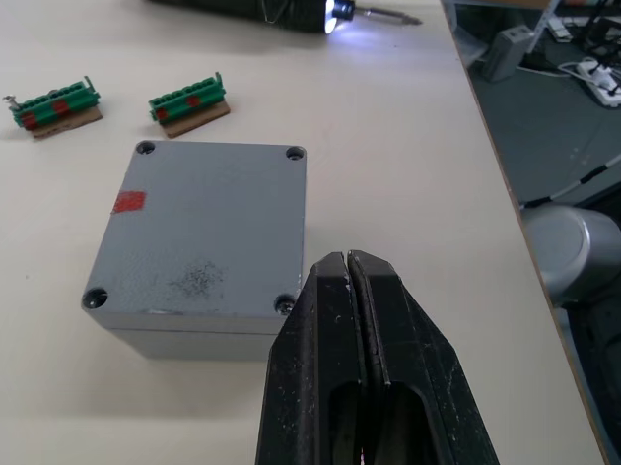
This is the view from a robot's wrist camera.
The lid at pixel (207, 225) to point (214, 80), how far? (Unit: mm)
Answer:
143 millimetres
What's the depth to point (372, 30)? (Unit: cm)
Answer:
32.0 centimetres
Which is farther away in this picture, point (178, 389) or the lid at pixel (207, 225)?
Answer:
point (178, 389)
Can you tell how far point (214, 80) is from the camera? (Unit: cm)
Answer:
24.9 centimetres
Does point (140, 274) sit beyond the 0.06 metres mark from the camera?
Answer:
yes
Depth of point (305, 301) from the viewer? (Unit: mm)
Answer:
75 millimetres
